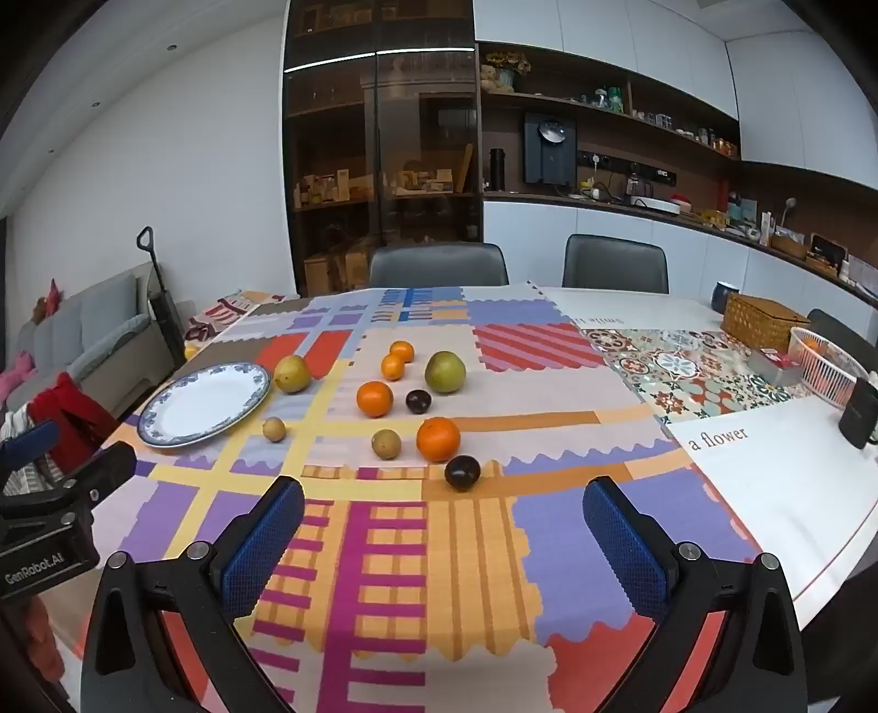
Question: Moving a pointer rightward across the image, is the yellow pear located at (291, 374) reached after the green pear located at (445, 372)?
Answer: No.

Question: To wedge a folded napkin into the gap between the green pear located at (445, 372) and the yellow pear located at (291, 374), which side of the yellow pear located at (291, 374) should it go against, from the camera's view: right or left?
Answer: Right.

Question: If the blue-rimmed white plate located at (206, 403) swapped spots with whatever lies at the centre of the frame, would the blue-rimmed white plate located at (206, 403) head right or left?
Answer: Right.

Question: To bring the blue-rimmed white plate located at (206, 403) to the middle of the view, should the image content be dragged right or left?
Answer: Right.

